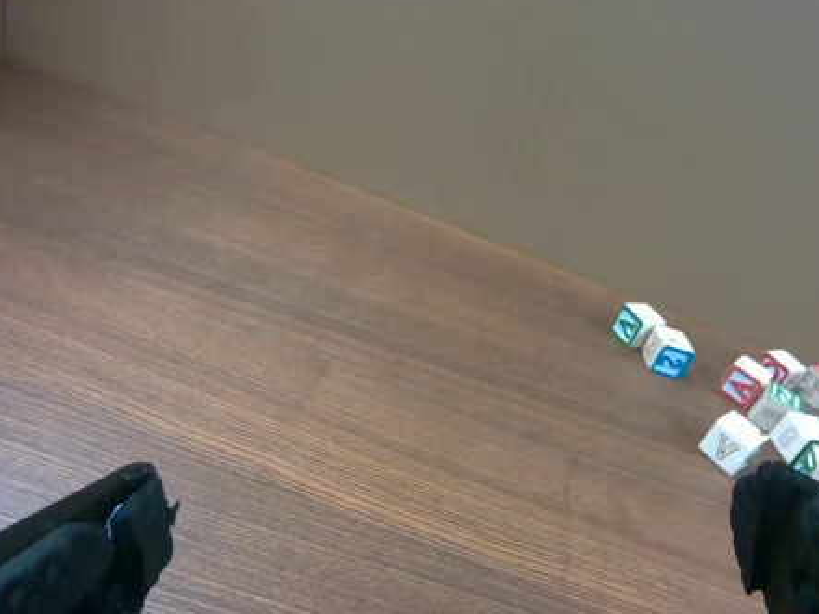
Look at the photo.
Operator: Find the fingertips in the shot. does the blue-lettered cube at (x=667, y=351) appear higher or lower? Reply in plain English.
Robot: The blue-lettered cube at (x=667, y=351) is higher in the shot.
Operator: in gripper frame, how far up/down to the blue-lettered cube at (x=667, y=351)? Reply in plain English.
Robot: The gripper should go 8.1 inches down.
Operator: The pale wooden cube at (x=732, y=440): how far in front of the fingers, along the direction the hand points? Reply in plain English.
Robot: Roughly 10.2 inches ahead of the tips.
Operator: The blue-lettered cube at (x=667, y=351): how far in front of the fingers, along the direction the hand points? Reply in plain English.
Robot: Roughly 14.2 inches ahead of the tips.
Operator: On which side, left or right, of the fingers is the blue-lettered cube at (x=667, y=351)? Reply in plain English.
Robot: I'm going with right.
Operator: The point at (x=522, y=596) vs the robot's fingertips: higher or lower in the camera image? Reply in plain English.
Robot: In the camera image, the point at (x=522, y=596) appears lower than the robot's fingertips.
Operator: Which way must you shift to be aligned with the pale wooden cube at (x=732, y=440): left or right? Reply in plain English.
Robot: Hmm, right.
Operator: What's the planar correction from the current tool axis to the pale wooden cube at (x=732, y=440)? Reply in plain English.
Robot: Move the gripper 7.6 inches right and 8.5 inches down.
